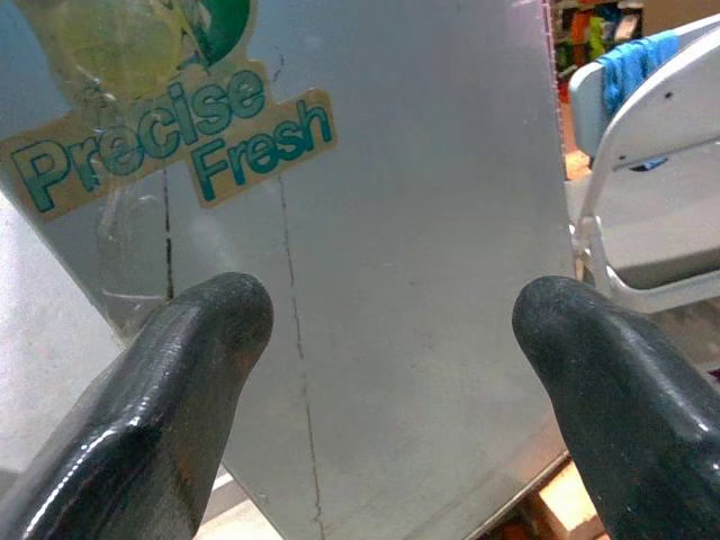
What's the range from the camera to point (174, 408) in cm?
6 centimetres.

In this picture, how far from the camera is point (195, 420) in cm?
7 centimetres.

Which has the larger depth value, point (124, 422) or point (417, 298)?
Point (417, 298).

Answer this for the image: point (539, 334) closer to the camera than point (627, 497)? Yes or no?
No.

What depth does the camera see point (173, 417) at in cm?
6 centimetres.

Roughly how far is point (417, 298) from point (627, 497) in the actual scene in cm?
39 centimetres.

